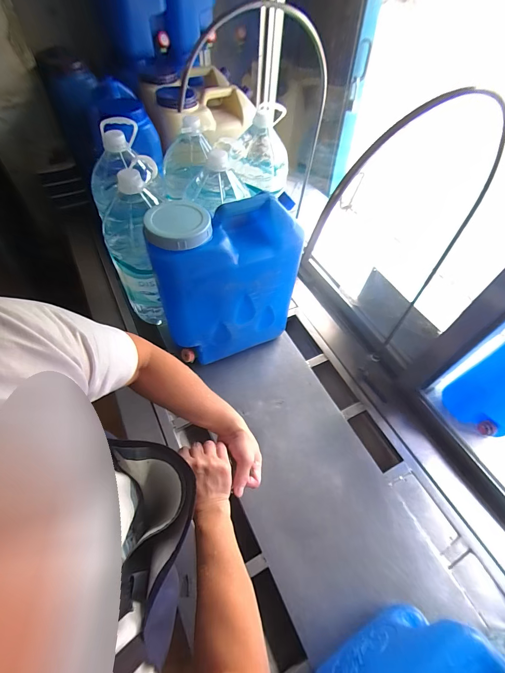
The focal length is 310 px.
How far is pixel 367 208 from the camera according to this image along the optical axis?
1.947 m

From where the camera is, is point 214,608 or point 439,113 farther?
point 439,113

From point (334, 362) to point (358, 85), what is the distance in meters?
1.064

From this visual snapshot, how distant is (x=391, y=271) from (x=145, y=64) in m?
1.920

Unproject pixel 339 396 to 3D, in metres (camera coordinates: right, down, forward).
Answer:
(0.236, 0.164, 0.832)

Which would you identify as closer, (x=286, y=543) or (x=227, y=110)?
(x=286, y=543)

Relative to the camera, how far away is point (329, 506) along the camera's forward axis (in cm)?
67.8

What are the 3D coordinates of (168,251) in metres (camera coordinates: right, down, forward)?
(-0.149, -0.150, 0.539)

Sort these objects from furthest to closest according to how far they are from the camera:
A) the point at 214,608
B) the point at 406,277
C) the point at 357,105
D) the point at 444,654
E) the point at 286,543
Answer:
1. the point at 406,277
2. the point at 357,105
3. the point at 286,543
4. the point at 444,654
5. the point at 214,608

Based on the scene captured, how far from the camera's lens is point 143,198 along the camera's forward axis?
0.653m

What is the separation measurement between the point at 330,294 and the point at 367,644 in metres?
0.830

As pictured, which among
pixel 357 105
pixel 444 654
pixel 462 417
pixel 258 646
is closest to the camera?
pixel 258 646

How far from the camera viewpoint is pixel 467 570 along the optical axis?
0.629m

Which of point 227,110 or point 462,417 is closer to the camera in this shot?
point 462,417

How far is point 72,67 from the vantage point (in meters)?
0.871

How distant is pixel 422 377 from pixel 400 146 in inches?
54.92

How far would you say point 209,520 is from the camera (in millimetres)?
446

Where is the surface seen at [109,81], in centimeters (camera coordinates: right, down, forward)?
(-38.4, -68.6, 82.5)

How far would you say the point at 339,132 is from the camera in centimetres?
120.3

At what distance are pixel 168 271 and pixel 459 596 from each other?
856mm

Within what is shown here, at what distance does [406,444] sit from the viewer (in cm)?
78.3

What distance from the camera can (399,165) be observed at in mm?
1681

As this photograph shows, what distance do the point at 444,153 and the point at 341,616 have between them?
1.996 metres
